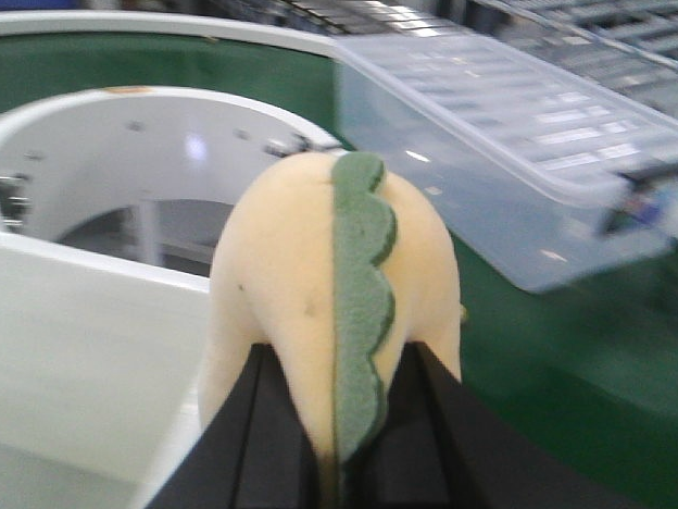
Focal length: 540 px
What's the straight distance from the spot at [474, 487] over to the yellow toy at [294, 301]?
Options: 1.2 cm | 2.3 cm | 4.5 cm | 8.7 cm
4.5 cm
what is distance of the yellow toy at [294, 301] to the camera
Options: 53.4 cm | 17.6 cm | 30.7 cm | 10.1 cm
10.1 cm
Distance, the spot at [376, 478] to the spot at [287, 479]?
1.4 cm
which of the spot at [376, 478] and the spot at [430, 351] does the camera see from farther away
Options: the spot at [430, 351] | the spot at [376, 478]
the spot at [430, 351]
